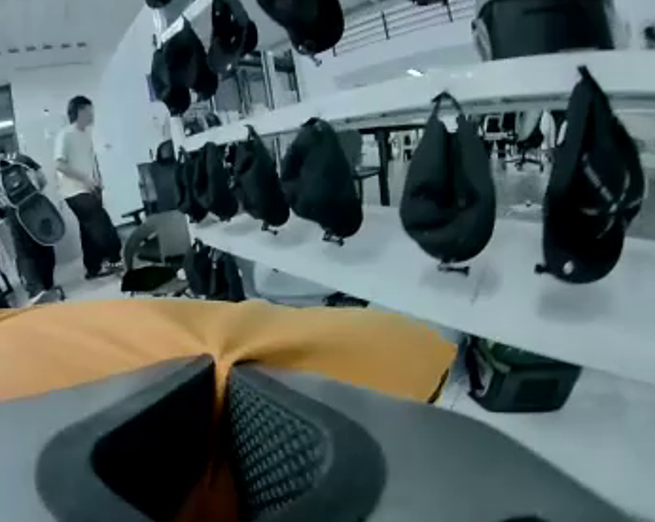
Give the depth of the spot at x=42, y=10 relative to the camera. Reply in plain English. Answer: It's 118.8 centimeters away.
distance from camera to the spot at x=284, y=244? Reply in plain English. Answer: Maybe 83.4 centimeters.
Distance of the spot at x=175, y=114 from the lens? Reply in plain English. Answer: Roughly 83.2 centimeters.
